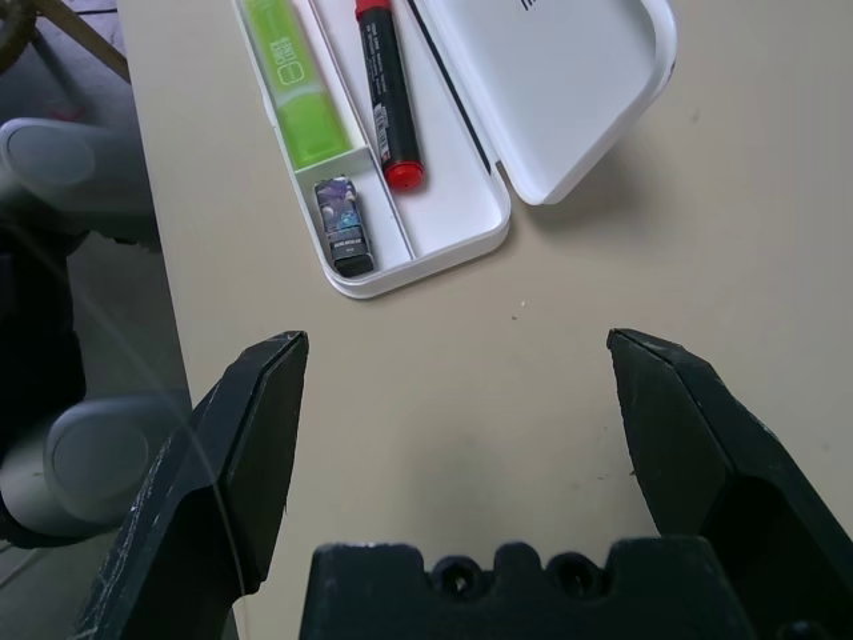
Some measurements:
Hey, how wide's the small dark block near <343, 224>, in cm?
1.7 cm
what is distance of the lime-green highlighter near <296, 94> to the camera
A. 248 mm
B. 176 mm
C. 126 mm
A. 248 mm
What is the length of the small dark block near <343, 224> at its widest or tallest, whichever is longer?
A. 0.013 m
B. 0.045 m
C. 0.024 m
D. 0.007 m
B. 0.045 m
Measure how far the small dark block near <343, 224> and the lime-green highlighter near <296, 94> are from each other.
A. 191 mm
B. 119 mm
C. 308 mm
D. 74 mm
D. 74 mm
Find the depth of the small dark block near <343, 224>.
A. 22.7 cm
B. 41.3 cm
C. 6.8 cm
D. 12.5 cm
A. 22.7 cm
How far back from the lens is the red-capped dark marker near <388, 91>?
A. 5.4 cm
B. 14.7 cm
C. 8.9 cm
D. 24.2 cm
D. 24.2 cm
